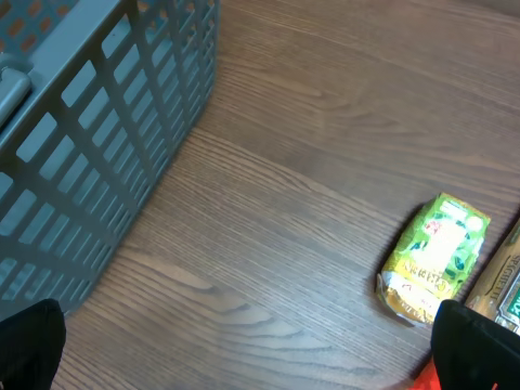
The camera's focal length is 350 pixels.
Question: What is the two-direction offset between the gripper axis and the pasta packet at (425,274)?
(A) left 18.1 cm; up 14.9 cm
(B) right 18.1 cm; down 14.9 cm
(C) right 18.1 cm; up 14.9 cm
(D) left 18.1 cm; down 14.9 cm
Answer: (B) right 18.1 cm; down 14.9 cm

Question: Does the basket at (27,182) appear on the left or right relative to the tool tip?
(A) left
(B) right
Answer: (A) left

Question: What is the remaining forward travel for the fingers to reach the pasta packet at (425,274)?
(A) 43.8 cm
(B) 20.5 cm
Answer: (B) 20.5 cm

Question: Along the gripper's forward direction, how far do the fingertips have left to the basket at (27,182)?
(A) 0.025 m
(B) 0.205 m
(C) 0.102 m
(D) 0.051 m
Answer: (C) 0.102 m

